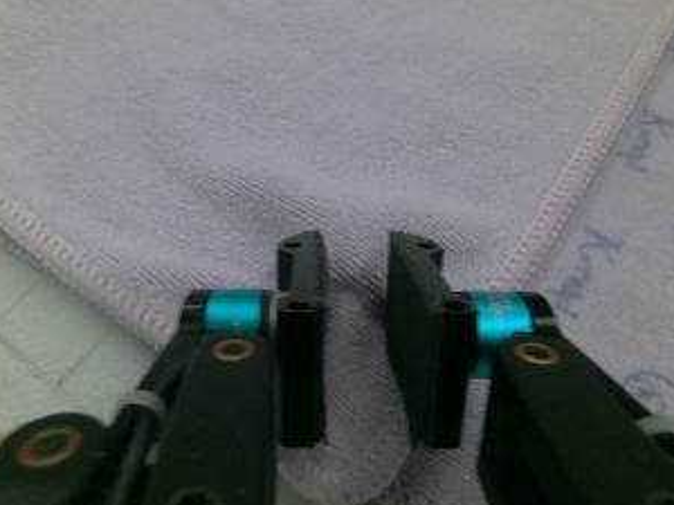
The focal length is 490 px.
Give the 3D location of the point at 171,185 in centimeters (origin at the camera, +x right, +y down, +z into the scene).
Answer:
(-3.9, -1.6, 11.3)

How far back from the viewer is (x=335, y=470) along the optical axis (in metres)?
0.082

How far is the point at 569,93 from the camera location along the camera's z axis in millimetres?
149

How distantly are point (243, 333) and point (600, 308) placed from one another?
88 mm

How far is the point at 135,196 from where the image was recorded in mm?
111

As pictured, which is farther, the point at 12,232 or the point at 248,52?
the point at 248,52

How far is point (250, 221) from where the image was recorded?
10.8cm

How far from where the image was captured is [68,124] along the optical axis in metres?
0.125

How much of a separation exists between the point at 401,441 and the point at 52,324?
82 millimetres

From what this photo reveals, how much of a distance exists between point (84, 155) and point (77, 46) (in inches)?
2.06

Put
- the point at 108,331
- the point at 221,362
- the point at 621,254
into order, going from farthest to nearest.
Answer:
the point at 621,254 > the point at 108,331 > the point at 221,362

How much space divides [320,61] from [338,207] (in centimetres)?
6.5

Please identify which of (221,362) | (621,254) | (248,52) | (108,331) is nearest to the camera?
(221,362)

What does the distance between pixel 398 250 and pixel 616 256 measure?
0.221 ft

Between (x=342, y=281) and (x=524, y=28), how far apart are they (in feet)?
0.404

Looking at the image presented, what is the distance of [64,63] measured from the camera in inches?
5.54

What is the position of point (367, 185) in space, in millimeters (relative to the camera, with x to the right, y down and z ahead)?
(7, -16, 119)

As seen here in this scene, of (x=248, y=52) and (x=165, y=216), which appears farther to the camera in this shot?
(x=248, y=52)

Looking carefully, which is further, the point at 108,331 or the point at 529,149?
the point at 529,149

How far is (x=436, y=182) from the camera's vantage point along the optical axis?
0.400 feet

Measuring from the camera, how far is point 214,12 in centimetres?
16.1

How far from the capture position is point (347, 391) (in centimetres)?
9.0

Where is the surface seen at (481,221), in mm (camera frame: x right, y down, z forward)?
(33, -7, 113)
